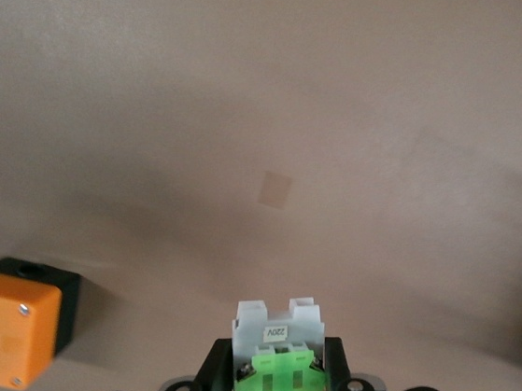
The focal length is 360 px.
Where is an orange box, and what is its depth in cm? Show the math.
Position in the image: (30, 303)
Endpoints: (30, 280), (30, 384)
Size in the image = 384 - 280 = 104 px
Real size ≈ 8.4 cm
Depth = focal length × real size / size in the image = 360 × 8.4 / 104 = 29.1 cm
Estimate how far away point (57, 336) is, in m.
0.314
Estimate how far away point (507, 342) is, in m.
0.363
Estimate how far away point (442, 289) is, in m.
0.347
